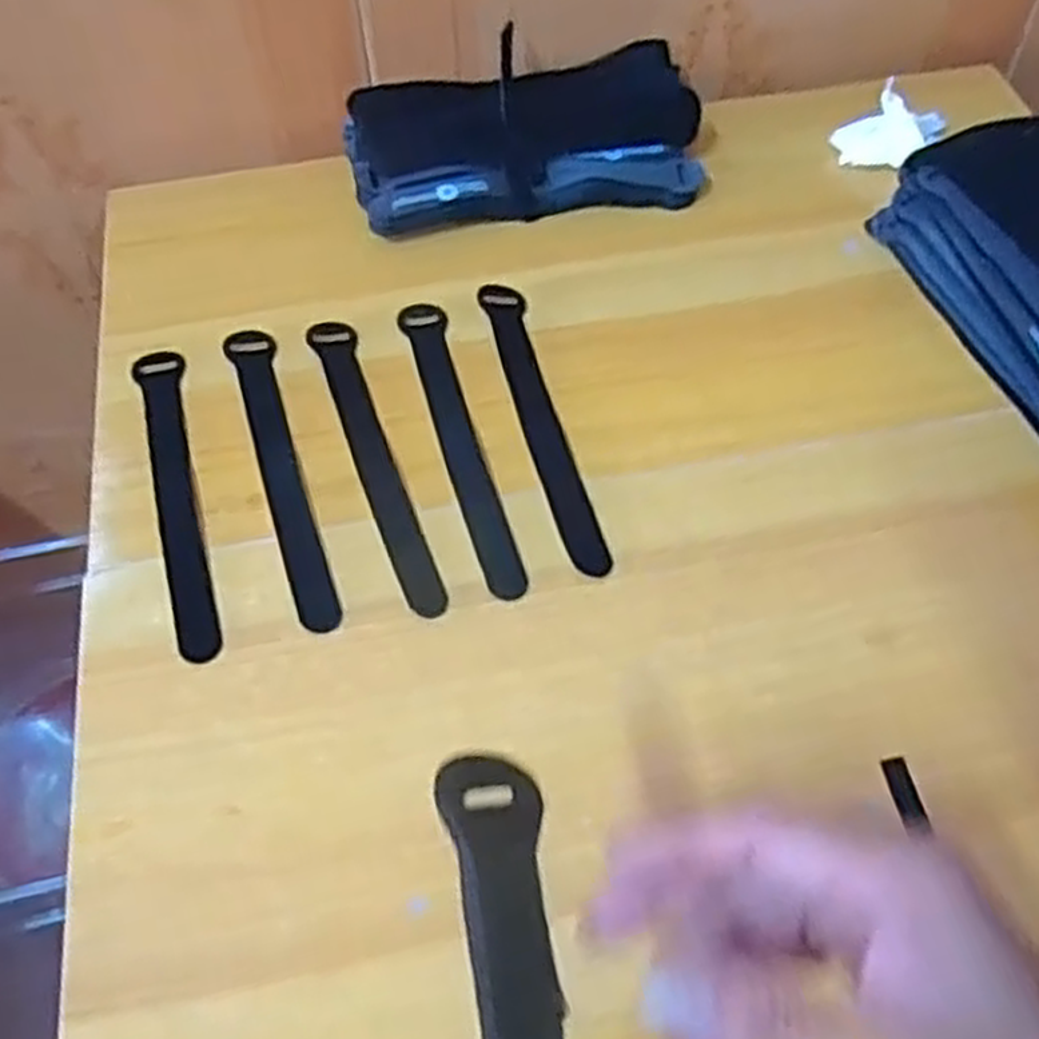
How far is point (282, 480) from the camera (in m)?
0.52
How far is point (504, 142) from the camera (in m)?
0.61
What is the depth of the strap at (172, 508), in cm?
52.1
